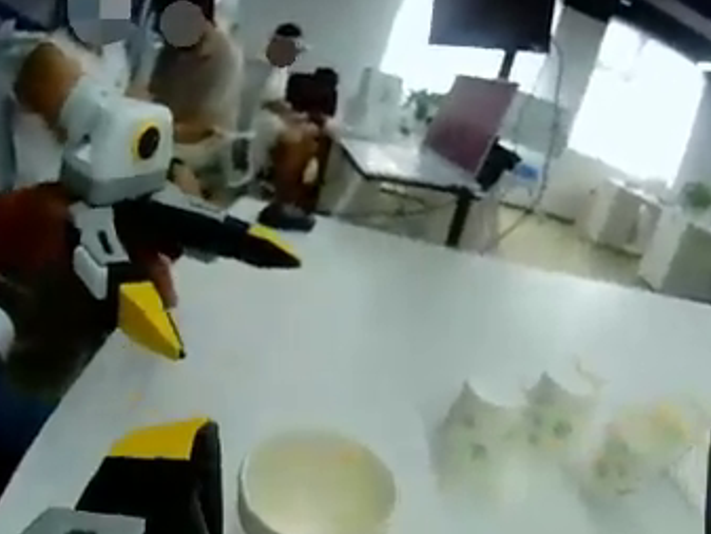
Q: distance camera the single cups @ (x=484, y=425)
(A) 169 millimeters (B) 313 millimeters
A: B
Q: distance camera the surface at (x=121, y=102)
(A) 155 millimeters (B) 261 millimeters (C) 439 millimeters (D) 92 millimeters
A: B
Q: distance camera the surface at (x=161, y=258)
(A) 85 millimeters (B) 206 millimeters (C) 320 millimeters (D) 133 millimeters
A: C
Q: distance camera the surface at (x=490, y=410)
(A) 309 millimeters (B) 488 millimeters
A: A
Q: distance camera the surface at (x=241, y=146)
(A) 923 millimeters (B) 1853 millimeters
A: B
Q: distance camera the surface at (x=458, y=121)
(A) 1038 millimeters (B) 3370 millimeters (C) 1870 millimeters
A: A
